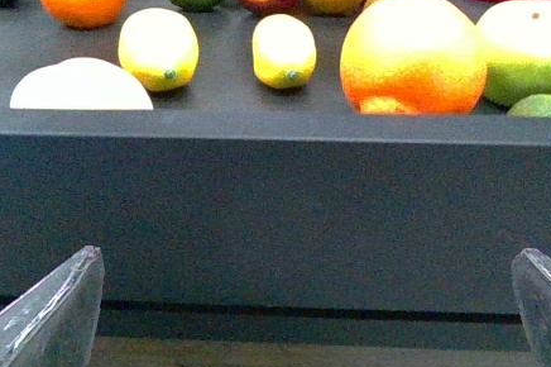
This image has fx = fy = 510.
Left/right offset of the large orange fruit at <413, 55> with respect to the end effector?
Around 7.7cm right.
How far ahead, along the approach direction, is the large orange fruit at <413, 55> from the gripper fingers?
It's 19.9cm.
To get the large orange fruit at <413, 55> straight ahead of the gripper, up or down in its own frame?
Shift down.
